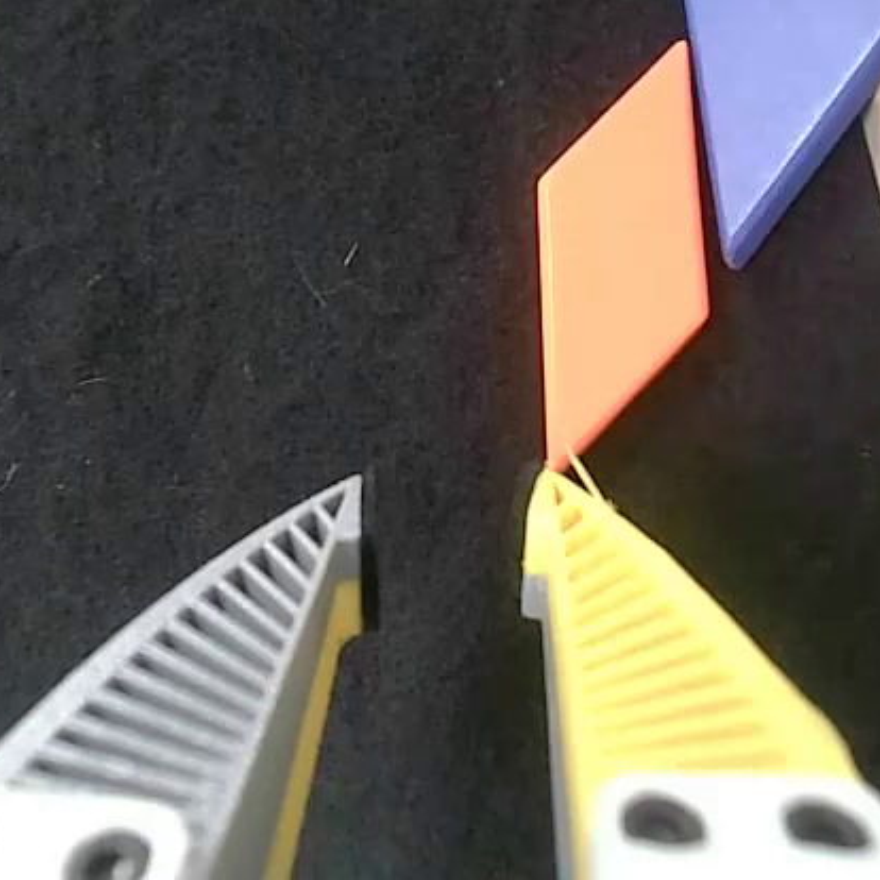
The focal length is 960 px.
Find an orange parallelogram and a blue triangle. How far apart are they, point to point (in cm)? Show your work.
Orange parallelogram: at (619, 266), depth ~ 15.1 cm
Blue triangle: at (776, 73), depth ~ 15.4 cm
Offset in the image plane ~ 4.0 cm
Depth offset = 15.4 - 15.1 = 0.3 cm
Distance = sqrt(offset in the image plane**2 + depth offset**2) = sqrt(4.0**2 + 0.3**2) = 4.0 cm
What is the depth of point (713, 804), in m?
0.075
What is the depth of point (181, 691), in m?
0.090
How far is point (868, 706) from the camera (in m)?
0.134
